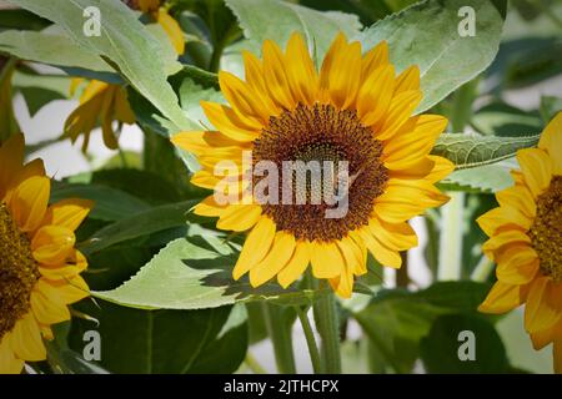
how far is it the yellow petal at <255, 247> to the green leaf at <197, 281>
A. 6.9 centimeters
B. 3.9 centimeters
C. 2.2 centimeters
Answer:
B. 3.9 centimeters
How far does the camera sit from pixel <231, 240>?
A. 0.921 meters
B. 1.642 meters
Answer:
A. 0.921 meters
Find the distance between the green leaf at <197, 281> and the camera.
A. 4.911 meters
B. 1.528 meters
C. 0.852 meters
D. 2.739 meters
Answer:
C. 0.852 meters
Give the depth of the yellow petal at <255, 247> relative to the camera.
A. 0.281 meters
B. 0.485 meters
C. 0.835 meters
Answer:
C. 0.835 meters
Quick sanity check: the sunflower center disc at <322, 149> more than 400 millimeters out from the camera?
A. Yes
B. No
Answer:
A. Yes
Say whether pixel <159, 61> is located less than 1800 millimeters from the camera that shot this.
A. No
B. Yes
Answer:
B. Yes
